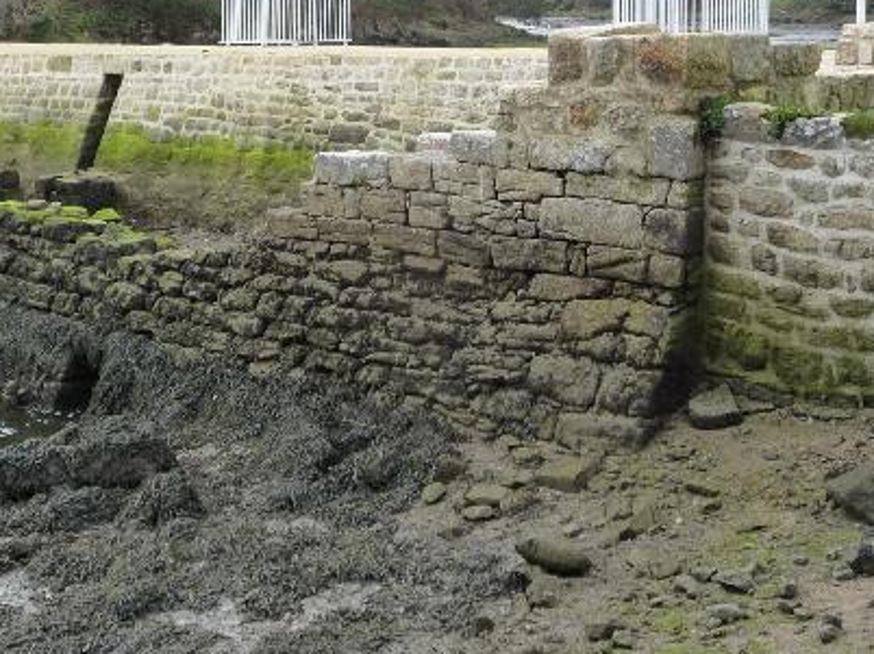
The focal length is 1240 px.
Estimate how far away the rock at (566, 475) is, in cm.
667.2
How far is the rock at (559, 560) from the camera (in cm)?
573.4
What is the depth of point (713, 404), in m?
6.723
